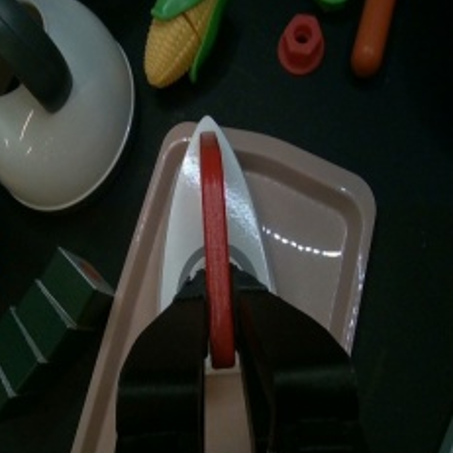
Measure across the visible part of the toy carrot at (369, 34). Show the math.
Real size ≈ 1.8 cm
Edge pixels: (357, 31), (385, 38)
Apparent size = √((385 - 357)² + (38 - 31)²) = 29 px
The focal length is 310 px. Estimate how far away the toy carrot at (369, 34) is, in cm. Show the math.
Distance from the camera = focal length · real size / apparent size = 310 · 1.8 / 29 = 19.2 cm
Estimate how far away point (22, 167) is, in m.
0.20
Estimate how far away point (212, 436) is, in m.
0.19
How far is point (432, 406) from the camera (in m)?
0.17
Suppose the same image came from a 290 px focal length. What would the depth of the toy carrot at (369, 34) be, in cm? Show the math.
Distance from the camera = focal length · real size / apparent size = 290 · 1.8 / 29 = 18.0 cm
